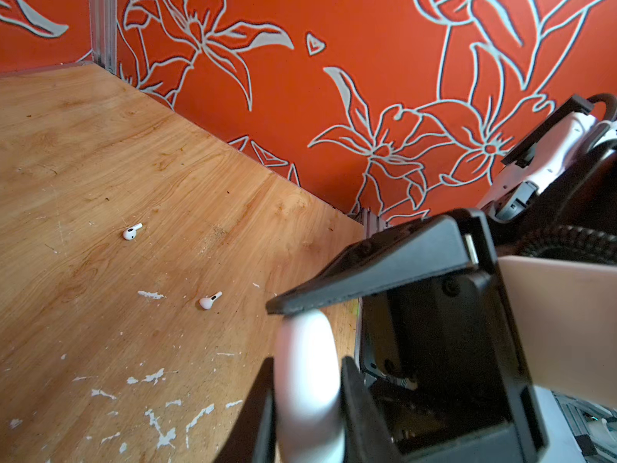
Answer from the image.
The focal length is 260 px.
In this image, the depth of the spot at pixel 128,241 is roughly 353 mm.
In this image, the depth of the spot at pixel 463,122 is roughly 548 mm.
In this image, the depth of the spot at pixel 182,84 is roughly 621 mm.
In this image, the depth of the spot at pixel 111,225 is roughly 355 mm.
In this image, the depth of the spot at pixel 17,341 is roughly 246 mm.
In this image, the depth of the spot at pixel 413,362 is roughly 139 mm.
